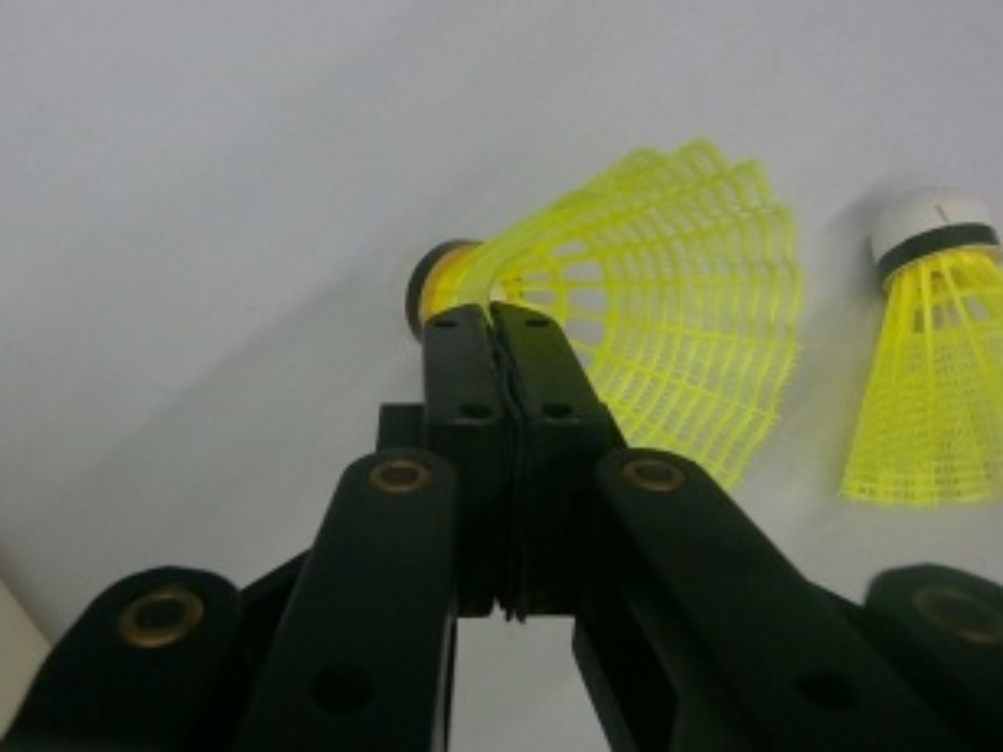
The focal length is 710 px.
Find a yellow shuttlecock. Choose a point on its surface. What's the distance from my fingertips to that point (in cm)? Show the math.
Where the fingertips would meet: pixel (495, 440), depth ~ 11.4 cm
Yellow shuttlecock: pixel (994, 400), depth ~ 16.0 cm
Forward = object depth - fingertip depth = 16.0 - 11.4 = 4.6 cm
Right of the fingertips ~ 11.8 cm
Down from the fingertips ~ -0.6 cm
Total distance = sqrt(forward**2 + right**2 + down**2) = sqrt(4.6**2 + 11.8**2 + (-0.6)**2) = 12.7 cm
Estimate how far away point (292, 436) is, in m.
0.198
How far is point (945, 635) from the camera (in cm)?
5.8
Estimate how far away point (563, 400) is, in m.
0.092
